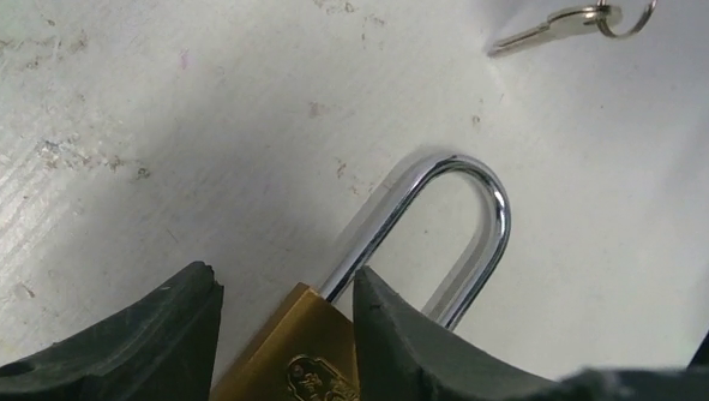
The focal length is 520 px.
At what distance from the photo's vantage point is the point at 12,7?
12.6cm

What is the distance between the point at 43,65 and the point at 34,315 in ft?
0.218

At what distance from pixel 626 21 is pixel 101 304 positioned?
0.218 meters

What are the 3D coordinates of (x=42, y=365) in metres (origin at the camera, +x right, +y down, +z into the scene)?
(-0.046, 0.025, 0.072)

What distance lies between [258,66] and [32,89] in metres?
0.062

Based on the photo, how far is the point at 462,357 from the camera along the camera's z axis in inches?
3.31

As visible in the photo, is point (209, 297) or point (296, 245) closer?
point (209, 297)

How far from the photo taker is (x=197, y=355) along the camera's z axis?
120 mm

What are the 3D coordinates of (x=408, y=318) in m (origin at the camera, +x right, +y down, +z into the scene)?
(0.010, 0.023, 0.102)

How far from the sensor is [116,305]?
0.138 meters

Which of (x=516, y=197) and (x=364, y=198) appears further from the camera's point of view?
(x=516, y=197)

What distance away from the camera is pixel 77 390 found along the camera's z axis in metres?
0.059

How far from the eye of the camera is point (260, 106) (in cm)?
15.5

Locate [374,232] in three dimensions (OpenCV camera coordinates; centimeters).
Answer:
(0.6, 1.0, 17.1)

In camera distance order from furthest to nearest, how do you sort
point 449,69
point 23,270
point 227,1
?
point 449,69 → point 227,1 → point 23,270

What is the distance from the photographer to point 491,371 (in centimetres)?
7.7

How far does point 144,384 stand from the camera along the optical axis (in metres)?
0.081

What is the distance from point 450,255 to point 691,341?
0.133 m

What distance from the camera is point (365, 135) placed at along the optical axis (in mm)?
170

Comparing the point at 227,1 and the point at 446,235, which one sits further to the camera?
the point at 446,235

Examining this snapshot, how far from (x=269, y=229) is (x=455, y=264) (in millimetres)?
68

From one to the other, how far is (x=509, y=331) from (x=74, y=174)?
156mm

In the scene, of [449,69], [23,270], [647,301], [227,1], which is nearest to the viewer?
[23,270]
